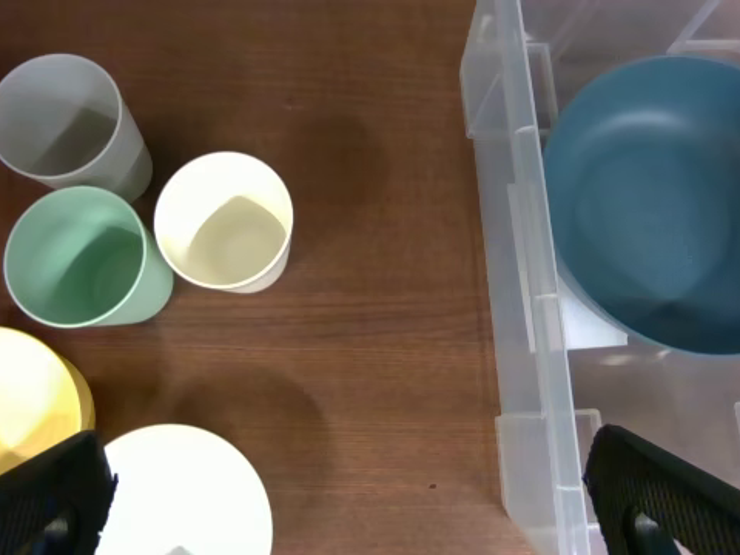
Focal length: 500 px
Would you disagree or agree with calling it a mistake to say the green cup is left of the gripper from the camera's view?
(A) disagree
(B) agree
A
Suppose a check flags an error unless the green cup sits right of the gripper from the camera's view. Would the check pass?
(A) yes
(B) no
B
